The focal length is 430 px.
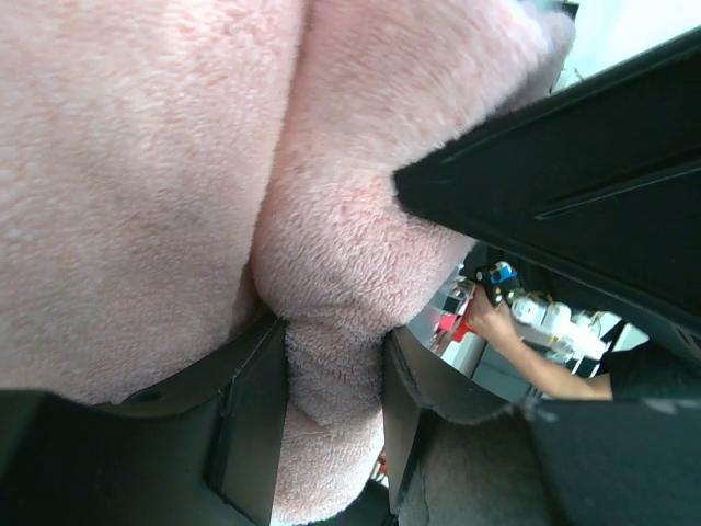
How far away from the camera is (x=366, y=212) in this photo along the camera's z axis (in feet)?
0.37

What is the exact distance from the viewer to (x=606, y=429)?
32 mm

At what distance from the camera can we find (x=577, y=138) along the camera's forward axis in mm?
96

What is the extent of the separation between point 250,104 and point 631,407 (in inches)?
3.54

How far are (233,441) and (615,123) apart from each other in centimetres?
10.1

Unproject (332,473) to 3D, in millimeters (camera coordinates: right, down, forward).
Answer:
(-5, 67, 139)

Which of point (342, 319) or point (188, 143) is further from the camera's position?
point (342, 319)

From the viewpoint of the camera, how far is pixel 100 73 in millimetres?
70

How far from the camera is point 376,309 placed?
0.12 metres

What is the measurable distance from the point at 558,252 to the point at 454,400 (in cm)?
5.3

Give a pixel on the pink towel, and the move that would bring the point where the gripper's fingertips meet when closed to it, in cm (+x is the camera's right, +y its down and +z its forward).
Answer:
[131,186], offset (-3.6, -3.3, -6.8)

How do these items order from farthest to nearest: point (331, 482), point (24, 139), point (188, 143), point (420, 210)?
point (331, 482)
point (420, 210)
point (188, 143)
point (24, 139)

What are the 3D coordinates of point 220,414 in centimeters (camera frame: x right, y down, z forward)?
(-2.0, 2.3, 6.9)

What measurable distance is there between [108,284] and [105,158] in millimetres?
26

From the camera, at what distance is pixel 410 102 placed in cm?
10.1

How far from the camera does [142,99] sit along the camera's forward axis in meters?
0.08

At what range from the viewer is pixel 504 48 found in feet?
0.32
